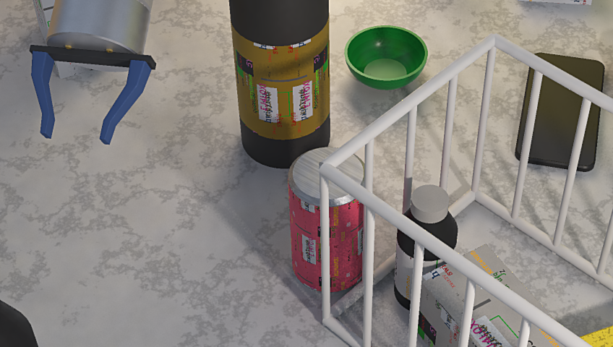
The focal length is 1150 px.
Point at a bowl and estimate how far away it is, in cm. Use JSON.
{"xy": [385, 56], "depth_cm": 120.6}
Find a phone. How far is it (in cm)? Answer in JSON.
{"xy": [562, 115], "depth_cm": 113.6}
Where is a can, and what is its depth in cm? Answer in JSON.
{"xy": [340, 223], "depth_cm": 93.2}
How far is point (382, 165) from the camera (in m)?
1.107
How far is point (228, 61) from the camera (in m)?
1.214
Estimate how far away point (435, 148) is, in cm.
112.0
